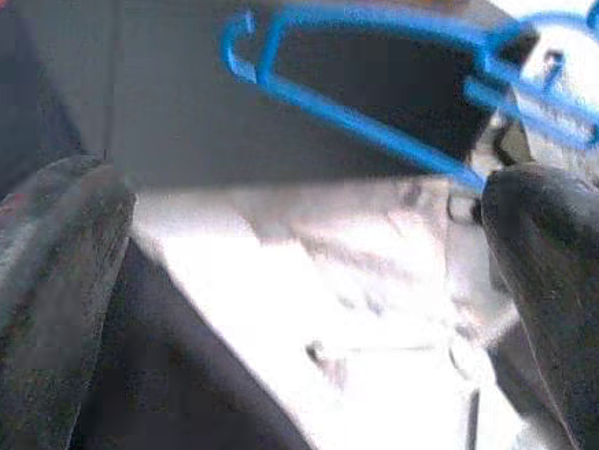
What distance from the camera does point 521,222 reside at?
0.087 m

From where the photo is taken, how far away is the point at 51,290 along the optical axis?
67 millimetres

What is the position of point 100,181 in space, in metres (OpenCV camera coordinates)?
(-0.031, -0.007, 0.087)

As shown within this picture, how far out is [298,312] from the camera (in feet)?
3.527

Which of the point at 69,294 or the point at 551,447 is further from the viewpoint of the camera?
the point at 551,447

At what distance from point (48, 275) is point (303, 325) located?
1004 millimetres

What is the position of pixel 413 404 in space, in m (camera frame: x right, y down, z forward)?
(0.208, 0.327, 0.998)

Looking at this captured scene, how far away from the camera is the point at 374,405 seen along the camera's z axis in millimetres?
969

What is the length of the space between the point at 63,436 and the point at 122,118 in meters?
0.778

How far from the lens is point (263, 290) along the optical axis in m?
1.089

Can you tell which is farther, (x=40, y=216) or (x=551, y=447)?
(x=551, y=447)

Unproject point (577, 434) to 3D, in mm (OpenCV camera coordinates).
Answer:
(39, 29, 76)

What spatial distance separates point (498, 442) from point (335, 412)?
0.307 meters

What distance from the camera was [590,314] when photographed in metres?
0.071

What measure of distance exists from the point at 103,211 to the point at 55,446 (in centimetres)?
3.4

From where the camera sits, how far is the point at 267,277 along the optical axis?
3.665ft

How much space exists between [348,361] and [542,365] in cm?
96.7

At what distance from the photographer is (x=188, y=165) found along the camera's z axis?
2.868 feet

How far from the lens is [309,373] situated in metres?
0.974

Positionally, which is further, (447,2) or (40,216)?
(447,2)
